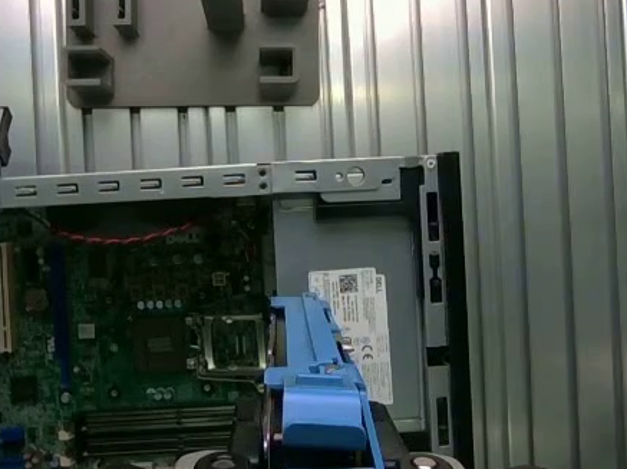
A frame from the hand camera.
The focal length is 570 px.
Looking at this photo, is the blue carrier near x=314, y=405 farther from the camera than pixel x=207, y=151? nope
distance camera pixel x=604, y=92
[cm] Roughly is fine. 50cm, roughly.
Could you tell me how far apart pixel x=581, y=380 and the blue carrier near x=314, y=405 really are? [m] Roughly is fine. Around 0.45m.
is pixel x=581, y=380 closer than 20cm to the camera nope
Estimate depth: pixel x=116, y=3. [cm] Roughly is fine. Approximately 44cm.
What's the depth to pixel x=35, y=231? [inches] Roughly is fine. 17in, roughly.
